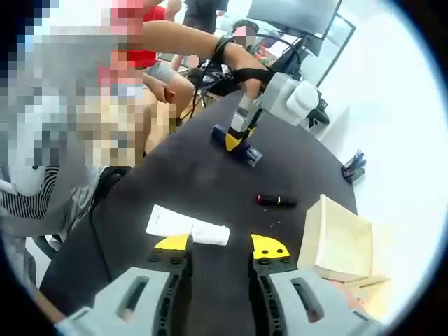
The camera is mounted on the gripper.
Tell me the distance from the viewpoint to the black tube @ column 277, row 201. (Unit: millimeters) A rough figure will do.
That's 274 mm.

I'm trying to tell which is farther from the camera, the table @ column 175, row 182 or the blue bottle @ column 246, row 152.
That would be the blue bottle.

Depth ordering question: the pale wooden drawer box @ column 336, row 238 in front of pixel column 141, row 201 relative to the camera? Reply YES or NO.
NO

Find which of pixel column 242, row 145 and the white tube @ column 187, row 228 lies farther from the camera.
Pixel column 242, row 145.

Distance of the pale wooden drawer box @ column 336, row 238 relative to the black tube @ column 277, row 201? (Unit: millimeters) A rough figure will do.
Just about 190 mm.

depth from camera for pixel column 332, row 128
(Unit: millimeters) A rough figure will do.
That's 934 mm.

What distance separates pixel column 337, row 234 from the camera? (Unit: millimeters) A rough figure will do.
Looks like 234 mm.

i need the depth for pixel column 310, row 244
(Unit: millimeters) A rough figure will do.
179 mm or so.

